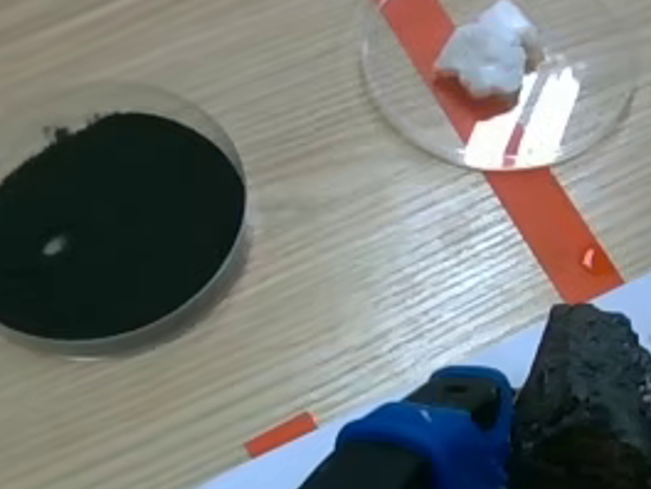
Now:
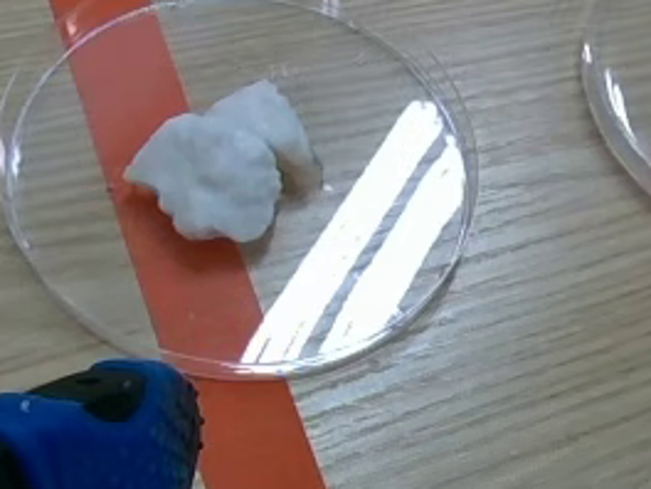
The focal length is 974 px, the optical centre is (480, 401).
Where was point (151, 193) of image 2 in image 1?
[452, 73]
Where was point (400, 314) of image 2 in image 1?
[606, 123]
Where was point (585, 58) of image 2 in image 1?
out of view
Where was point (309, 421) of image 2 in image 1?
[566, 187]
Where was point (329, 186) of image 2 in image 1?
[547, 58]
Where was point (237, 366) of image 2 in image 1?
[519, 163]
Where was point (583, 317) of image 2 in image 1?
out of view
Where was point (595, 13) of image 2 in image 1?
out of view
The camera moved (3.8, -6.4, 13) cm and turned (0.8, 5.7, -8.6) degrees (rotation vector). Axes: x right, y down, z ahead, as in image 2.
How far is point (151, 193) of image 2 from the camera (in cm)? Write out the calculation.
Same point in image 1: (452, 73)
Lens distortion: small
Corrected for the turn = (452, 73) rotated by (-0.8, -5.7, 8.6) degrees = (404, 79)
Shift in x = 404 - 151 = 253 px
Pixels from centre = 404 - 480 = -76 px
Depth = (focal length * move right - pixels from centre * move ahead) / shift = (974 * 3.8 - (-76) * 13) / 253 = (3701.2 - (-988)) / 253 = 4689.2 / 253 = 18.5 cm
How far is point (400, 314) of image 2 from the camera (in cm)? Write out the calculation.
Same point in image 1: (606, 123)
Lens distortion: small
Corrected for the turn = (606, 123) rotated by (-0.8, -5.7, 8.6) degrees = (547, 155)
Shift in y = 155 - 314 = -159 px
Pixels from centre = 155 - 401 = -246 px
Depth = (focal length * move down - pixels from centre * move ahead) / shift = (974 * (-6.4) - (-246) * 13) / (-159) = (-6233.6 - (-3198)) / (-159) = -3035.6 / (-159) = 19.1 cm
